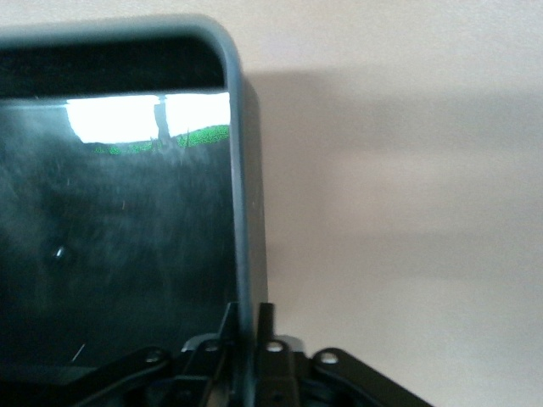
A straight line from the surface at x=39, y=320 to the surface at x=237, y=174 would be 24.2 cm long.
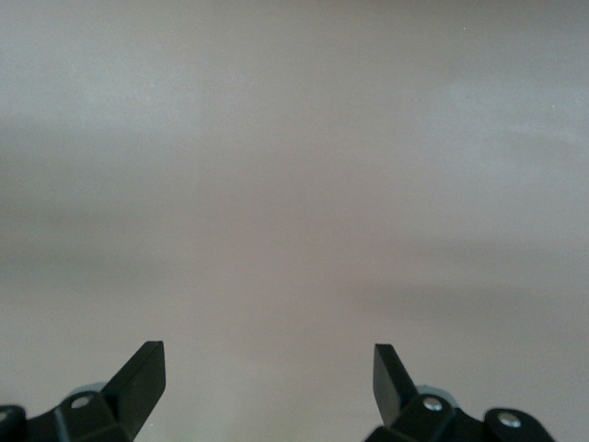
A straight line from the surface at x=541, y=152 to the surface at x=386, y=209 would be 24.2 cm long.
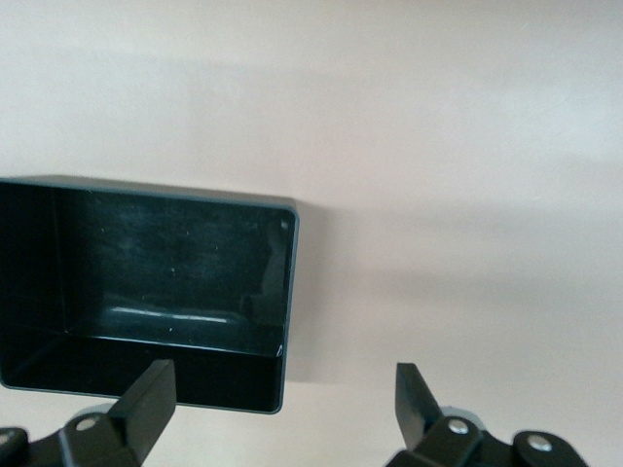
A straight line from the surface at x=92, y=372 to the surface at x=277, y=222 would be 28.2 cm long.
